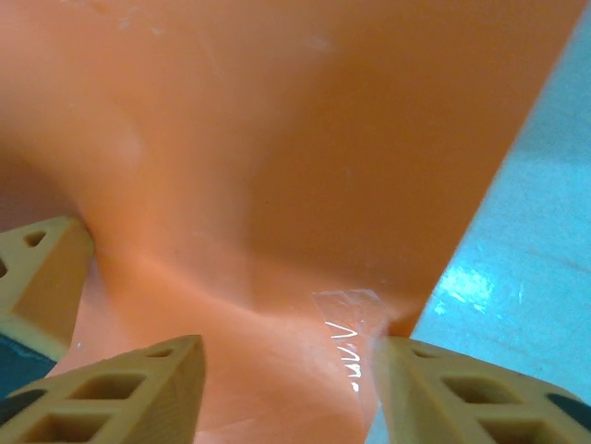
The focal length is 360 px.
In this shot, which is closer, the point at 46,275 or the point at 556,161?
the point at 46,275

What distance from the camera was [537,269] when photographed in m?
0.14

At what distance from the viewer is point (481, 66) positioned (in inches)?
4.59

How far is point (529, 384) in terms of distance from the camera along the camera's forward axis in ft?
0.22

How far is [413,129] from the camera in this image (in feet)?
0.41

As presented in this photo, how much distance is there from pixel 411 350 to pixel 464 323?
0.09 meters

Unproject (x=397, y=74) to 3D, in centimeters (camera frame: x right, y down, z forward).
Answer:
(3.4, -4.8, 11.9)

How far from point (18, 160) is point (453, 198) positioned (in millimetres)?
159

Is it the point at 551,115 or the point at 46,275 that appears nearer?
the point at 46,275

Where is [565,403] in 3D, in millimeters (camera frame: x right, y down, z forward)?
(46, 31, 60)

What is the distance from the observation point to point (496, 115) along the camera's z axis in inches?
4.75

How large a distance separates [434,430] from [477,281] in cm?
9.9

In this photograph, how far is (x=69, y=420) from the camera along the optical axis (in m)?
0.06

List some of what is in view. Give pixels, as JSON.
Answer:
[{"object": "paper", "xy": [277, 166]}]

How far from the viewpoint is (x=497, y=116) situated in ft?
0.40

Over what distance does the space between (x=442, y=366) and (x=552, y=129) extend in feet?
0.30

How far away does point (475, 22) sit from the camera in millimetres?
111

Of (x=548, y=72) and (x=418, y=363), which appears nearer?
(x=418, y=363)
